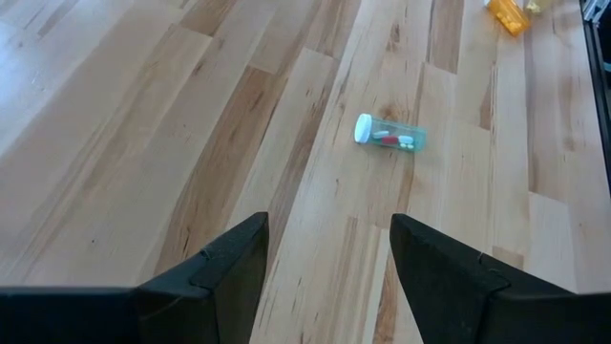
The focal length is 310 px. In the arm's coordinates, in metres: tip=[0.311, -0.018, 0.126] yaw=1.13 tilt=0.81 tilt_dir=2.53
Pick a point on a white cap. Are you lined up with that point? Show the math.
White cap: pixel (364, 122)
Spot straight below the gripper: (289, 278)
Offset right in the picture ≈ 0.063 m
Offset up in the picture ≈ 0.134 m
Picture right, in the arm's axes = (cos(yaw), sin(yaw)) = (cos(1.13), sin(1.13)) = (0.427, 0.904)
Picture up, in the arm's axes = (-sin(yaw), cos(yaw)) = (-0.904, 0.427)
Move = offset right · picture right + offset up · picture up = 0.063 · (0.427, 0.904) + 0.134 · (-0.904, 0.427) = (-0.094, 0.114) m
Goal = tip + move = (0.311, -0.018) + (-0.094, 0.114) = (0.217, 0.096) m
Length of the move = √((-0.094)² + 0.114²) = 0.148 m
Lined up (within 0.02 m)? 0.148 ≥ 0.02, so no
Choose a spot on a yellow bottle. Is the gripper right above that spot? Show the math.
Yellow bottle: pixel (512, 24)
Spot straight below the gripper: (289, 278)
Offset right in the picture ≈ 0.281 m
Offset up in the picture ≈ 0.316 m
Picture right, in the arm's axes = (cos(yaw), sin(yaw)) = (cos(1.13), sin(1.13)) = (0.427, 0.904)
Picture up, in the arm's axes = (-sin(yaw), cos(yaw)) = (-0.904, 0.427)
Move = offset right · picture right + offset up · picture up = 0.281 · (0.427, 0.904) + 0.316 · (-0.904, 0.427) = (-0.166, 0.389) m
Goal = tip + move = (0.311, -0.018) + (-0.166, 0.389) = (0.145, 0.371) m
Length of the move = √((-0.166)² + 0.389²) = 0.423 m
Lined up (within 0.02 m)? 0.423 ≥ 0.02, so no
